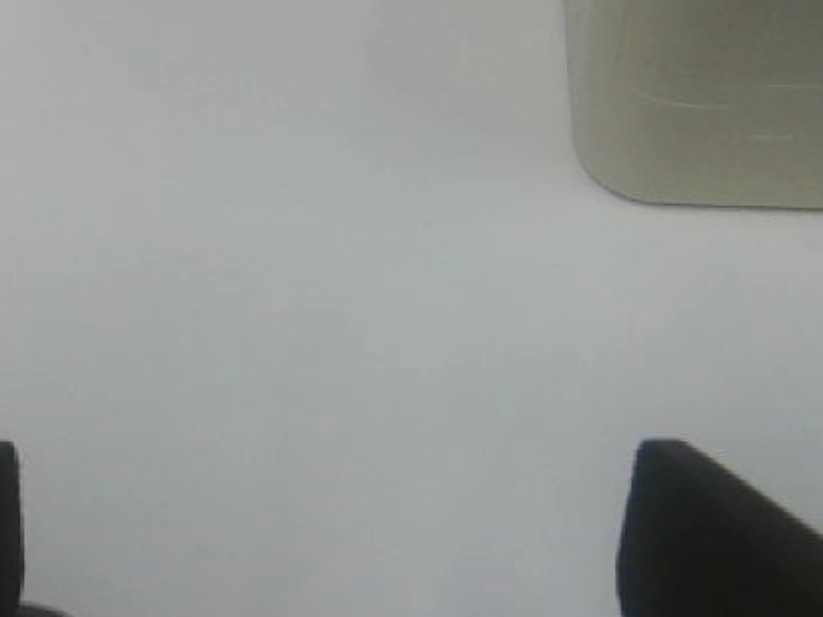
Distance from the claw tips to the beige basket @ (765, 5) is estimated at 24.4 cm.
